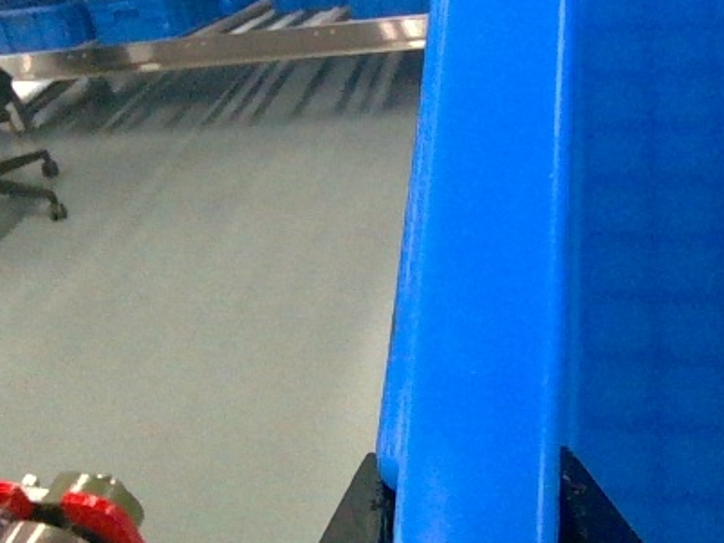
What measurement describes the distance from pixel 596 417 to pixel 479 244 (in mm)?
155

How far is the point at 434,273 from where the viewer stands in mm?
76

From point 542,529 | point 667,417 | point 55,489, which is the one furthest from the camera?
point 55,489

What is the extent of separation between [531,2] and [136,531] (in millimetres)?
449

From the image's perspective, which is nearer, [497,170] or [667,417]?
[497,170]

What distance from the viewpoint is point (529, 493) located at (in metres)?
0.068

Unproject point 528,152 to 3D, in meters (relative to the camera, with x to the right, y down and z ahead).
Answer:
(0.018, -0.013, 0.080)

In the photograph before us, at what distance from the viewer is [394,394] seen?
0.241 feet

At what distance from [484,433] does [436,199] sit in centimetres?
2.6

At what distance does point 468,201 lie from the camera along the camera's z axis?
7.9cm

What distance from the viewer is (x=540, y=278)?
7.4cm

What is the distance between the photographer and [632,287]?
22.8 cm

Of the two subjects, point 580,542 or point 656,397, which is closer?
point 580,542

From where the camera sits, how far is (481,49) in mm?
86

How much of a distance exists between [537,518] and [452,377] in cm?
1.6

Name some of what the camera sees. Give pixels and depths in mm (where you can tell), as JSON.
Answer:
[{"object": "box", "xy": [490, 222], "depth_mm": 78}, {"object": "floor", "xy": [167, 314]}, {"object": "shelf rack", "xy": [239, 33]}]

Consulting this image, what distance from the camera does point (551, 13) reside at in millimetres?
86

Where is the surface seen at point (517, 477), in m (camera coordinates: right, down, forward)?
(0.015, 0.020, 0.069)
